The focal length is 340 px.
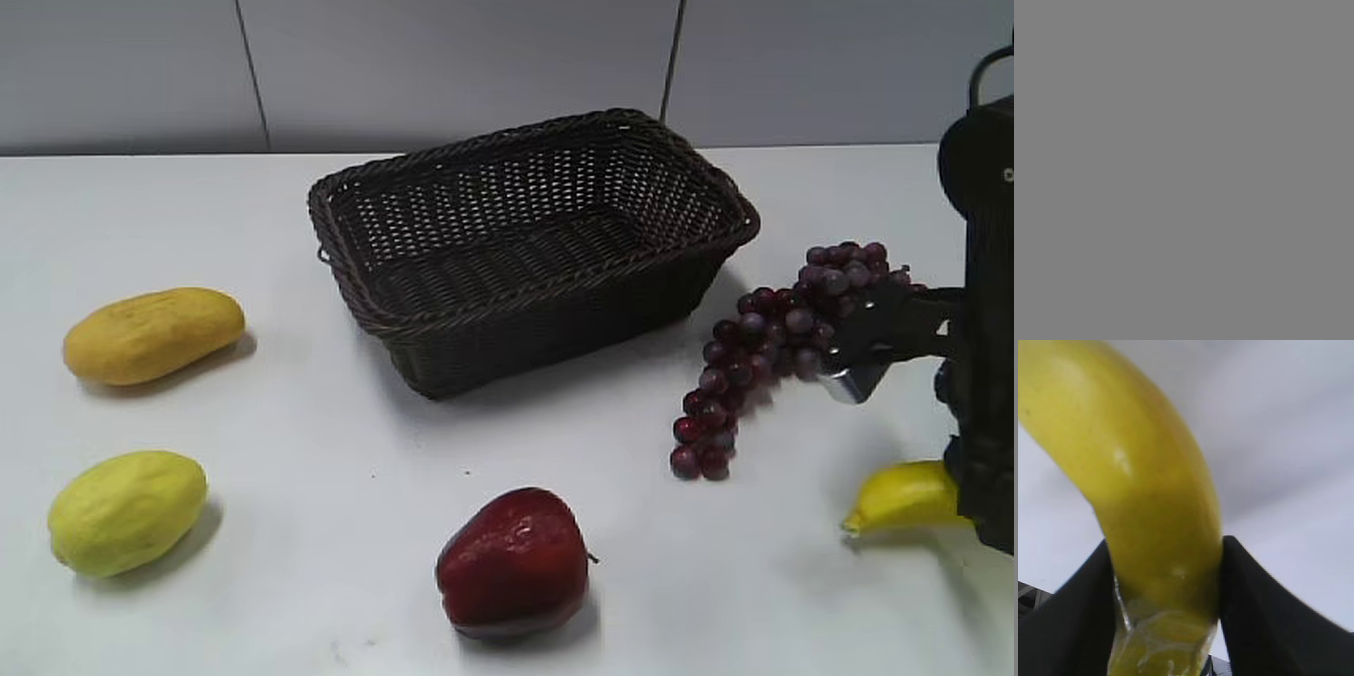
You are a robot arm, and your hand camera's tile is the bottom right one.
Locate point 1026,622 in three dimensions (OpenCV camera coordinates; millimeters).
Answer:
(-33, 24, 72)

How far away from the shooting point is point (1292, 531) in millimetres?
201

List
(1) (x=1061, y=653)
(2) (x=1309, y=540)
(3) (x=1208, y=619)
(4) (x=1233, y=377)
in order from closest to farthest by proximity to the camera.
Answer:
(1) (x=1061, y=653), (3) (x=1208, y=619), (4) (x=1233, y=377), (2) (x=1309, y=540)

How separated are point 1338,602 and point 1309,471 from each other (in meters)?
0.141

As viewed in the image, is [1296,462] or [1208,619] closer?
[1208,619]

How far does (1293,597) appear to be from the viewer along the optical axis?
0.085 metres

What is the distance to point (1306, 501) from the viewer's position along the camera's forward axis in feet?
0.598

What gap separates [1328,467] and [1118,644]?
12.1 centimetres

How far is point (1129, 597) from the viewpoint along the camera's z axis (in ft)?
0.331

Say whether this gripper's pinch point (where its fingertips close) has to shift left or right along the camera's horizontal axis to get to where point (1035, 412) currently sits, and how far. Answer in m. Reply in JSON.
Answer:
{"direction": "left", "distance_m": 0.028}

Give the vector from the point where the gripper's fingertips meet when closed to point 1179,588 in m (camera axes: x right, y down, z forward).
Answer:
(0.004, 0.001, -0.025)

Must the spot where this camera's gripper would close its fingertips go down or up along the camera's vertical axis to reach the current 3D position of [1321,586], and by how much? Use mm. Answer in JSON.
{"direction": "down", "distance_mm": 34}

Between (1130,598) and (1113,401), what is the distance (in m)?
0.056

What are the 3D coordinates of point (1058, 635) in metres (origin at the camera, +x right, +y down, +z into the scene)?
(-0.025, 0.025, 0.067)

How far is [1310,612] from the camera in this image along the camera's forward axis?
0.256ft

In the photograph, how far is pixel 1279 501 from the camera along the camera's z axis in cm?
18.2

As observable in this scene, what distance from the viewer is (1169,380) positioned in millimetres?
130

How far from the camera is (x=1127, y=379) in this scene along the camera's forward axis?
0.249ft

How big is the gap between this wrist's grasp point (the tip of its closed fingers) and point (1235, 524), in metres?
0.081

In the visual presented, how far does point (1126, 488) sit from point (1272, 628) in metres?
0.044

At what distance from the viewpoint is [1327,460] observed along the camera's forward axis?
0.530 ft

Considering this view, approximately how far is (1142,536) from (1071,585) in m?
0.021

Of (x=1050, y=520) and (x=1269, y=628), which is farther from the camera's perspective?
(x=1050, y=520)

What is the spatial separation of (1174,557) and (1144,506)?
18 mm

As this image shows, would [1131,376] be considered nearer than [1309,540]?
Yes

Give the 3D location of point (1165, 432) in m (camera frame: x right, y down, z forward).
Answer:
(-0.005, -0.018, 0.081)

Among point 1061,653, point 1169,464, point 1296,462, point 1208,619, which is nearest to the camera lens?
point 1061,653
